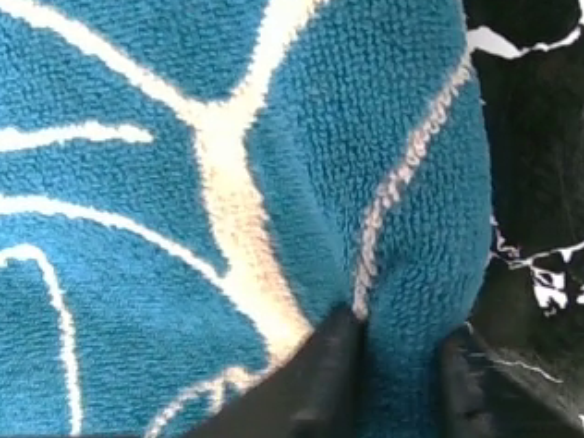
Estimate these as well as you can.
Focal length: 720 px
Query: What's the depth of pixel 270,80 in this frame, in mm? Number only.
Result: 130
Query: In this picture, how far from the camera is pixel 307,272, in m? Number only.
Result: 0.141
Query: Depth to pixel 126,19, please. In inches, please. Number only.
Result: 5.5
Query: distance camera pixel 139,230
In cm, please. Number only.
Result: 15.0
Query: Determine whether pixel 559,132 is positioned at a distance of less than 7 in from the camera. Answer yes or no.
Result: yes
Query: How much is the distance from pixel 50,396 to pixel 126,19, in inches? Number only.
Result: 3.3
